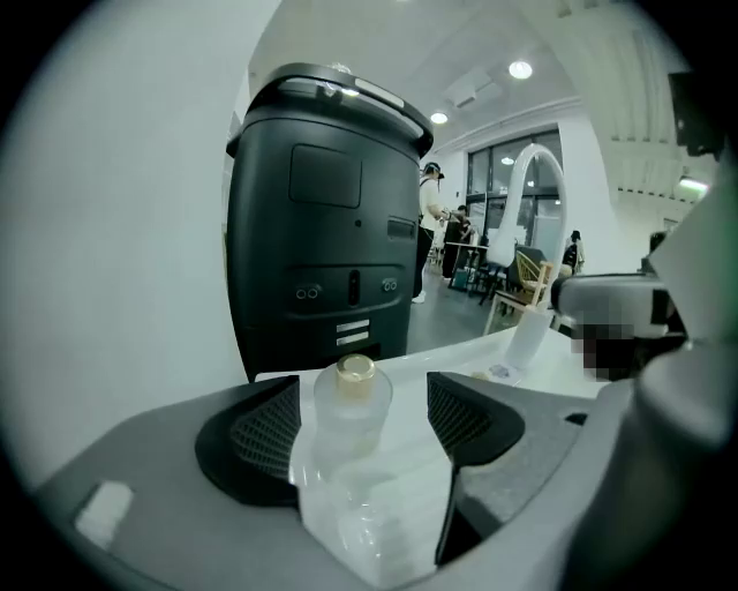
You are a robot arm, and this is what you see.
**Does the camera see pixel (424, 297) from a shorter distance than the tall black machine at (323, 219)? True or false?**
false

**camera to pixel (506, 172) distance pls
In m, please.**
3.55

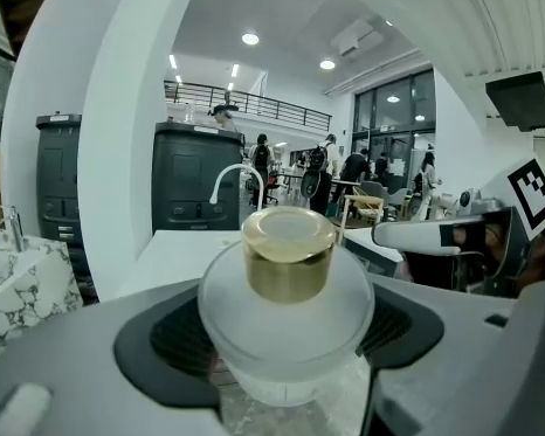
**Does the camera see the cap at (289, 253) from a shorter distance than pixel (228, 173)? True or false?**
true

**camera to pixel (378, 151) distance pls
In m, please.**
4.75

